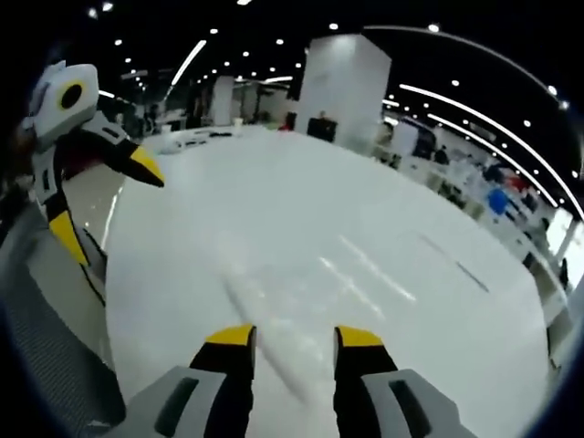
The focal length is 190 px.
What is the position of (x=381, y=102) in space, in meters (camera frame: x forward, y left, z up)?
(2.274, -1.389, 2.034)

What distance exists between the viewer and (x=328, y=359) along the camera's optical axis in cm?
15.8

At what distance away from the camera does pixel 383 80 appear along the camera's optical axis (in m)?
2.033

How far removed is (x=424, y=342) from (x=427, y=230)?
34.5 centimetres

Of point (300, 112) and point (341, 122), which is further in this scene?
point (300, 112)

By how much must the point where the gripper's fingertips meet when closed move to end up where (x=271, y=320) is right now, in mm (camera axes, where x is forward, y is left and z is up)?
(60, 34, -37)

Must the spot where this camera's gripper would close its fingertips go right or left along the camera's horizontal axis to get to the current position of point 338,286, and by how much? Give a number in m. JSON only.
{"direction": "right", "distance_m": 0.048}

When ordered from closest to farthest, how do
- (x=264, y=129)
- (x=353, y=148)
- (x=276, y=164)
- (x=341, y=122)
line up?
(x=276, y=164), (x=264, y=129), (x=341, y=122), (x=353, y=148)

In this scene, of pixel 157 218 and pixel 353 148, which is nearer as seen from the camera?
pixel 157 218

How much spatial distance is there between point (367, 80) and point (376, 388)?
10.179ft

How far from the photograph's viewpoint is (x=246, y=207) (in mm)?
361

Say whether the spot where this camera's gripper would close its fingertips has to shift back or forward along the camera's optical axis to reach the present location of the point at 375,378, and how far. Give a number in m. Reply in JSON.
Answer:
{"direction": "back", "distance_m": 0.077}

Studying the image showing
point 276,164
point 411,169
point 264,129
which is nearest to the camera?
point 276,164

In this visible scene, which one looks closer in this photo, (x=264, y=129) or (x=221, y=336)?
(x=221, y=336)

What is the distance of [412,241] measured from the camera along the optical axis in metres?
0.362

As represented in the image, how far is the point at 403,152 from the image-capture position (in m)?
1.900

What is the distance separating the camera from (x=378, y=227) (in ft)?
1.251

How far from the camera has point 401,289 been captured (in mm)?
246

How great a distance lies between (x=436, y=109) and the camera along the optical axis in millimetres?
3228

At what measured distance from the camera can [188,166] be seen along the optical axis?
1.672 ft

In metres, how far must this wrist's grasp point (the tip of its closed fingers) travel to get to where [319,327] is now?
0.079

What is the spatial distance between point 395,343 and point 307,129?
109.52 inches

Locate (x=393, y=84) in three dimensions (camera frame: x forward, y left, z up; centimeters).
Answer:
(305.9, -237.0, 349.2)

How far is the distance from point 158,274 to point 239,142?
81.9 cm

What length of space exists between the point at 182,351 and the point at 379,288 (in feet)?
0.835

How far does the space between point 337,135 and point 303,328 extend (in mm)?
2622

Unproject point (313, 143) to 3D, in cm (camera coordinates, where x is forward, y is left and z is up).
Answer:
(109.6, -12.6, 54.8)
